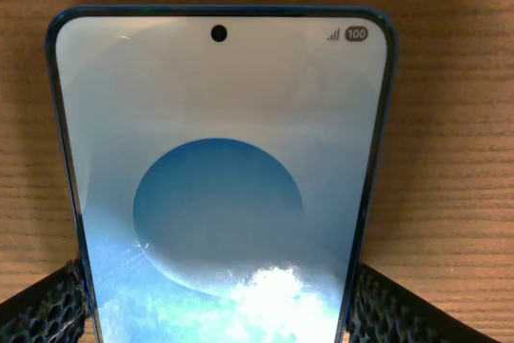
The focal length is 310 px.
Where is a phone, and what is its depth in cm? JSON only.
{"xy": [221, 99], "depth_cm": 6.8}
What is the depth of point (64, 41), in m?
0.064
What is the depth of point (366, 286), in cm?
8.4
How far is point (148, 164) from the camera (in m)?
0.074
